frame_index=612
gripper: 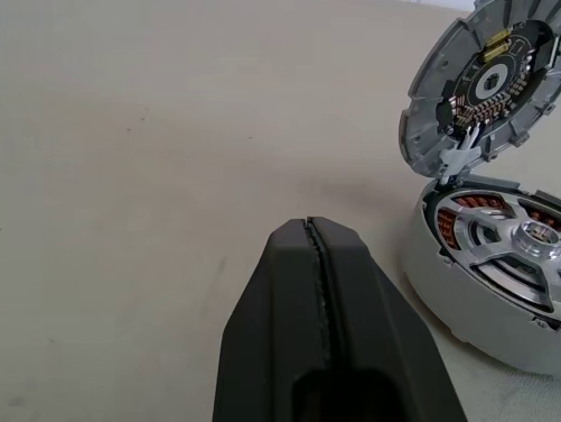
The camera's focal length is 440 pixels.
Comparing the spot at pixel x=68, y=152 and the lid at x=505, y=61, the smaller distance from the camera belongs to the lid at x=505, y=61.
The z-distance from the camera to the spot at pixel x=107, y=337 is 13.9 centimeters.
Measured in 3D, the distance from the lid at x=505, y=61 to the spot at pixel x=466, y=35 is 3.7 centimeters.
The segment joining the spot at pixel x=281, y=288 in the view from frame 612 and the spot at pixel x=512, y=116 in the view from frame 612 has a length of 17.7 centimeters.
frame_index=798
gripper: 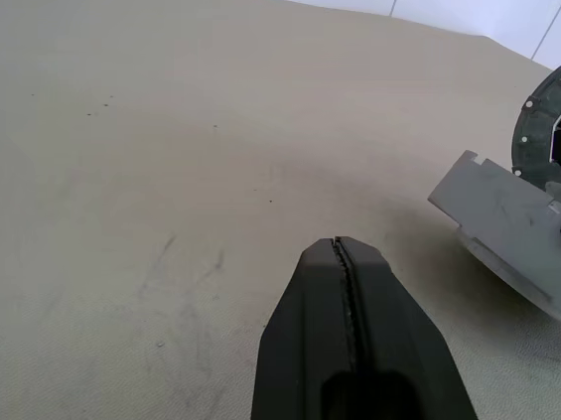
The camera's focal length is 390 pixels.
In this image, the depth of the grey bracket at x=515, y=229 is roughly 15.1 centimeters.
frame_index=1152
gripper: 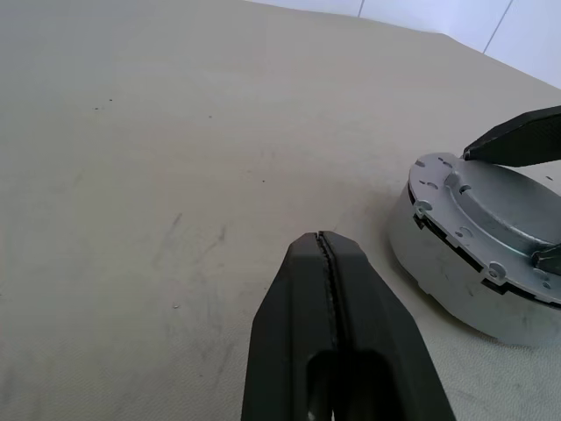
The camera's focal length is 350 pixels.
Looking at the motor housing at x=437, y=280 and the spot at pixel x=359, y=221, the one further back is the spot at pixel x=359, y=221.
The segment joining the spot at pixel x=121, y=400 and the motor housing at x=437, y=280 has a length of 12.1 centimeters.
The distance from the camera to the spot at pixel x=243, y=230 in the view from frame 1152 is 16.2 centimeters.
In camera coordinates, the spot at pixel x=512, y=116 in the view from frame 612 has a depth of 20.1 centimeters.
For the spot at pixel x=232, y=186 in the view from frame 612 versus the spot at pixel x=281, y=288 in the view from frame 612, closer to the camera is the spot at pixel x=281, y=288 in the view from frame 612.
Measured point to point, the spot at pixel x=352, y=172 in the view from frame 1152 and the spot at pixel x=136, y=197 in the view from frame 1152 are 13.1 centimeters apart.
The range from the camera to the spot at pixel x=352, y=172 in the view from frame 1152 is 22.5 centimeters.
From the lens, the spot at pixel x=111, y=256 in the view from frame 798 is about 14.5 centimeters away.
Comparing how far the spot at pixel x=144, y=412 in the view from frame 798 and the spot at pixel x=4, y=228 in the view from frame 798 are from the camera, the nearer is the spot at pixel x=144, y=412 in the view from frame 798.
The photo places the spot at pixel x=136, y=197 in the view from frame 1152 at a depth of 16.3 centimeters.
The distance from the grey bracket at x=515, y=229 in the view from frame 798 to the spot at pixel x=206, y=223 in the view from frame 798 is 12.6 centimeters.
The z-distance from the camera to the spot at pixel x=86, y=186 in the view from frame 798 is 17.1 centimeters.
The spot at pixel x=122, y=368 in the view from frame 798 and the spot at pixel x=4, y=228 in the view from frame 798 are 7.4 centimeters apart.
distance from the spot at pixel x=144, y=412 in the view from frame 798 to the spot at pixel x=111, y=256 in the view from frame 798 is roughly 6.0 centimeters
